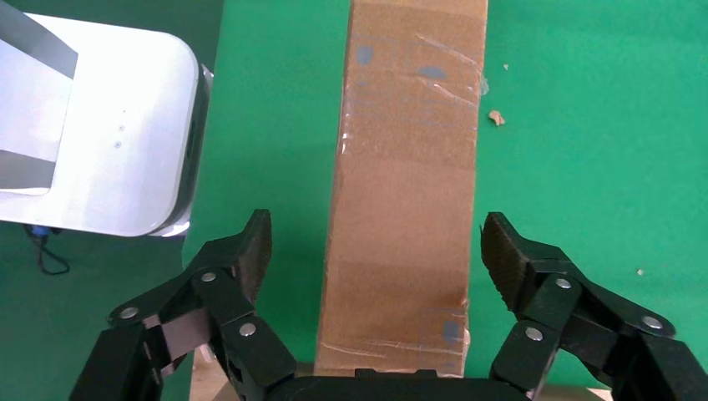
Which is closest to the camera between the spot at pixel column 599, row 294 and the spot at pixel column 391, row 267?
the spot at pixel column 599, row 294
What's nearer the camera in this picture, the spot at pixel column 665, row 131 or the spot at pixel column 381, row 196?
the spot at pixel column 381, row 196
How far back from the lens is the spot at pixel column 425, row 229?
14.0 cm
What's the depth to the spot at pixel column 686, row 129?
36.5 cm
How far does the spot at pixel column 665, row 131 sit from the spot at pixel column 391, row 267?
38.8 cm
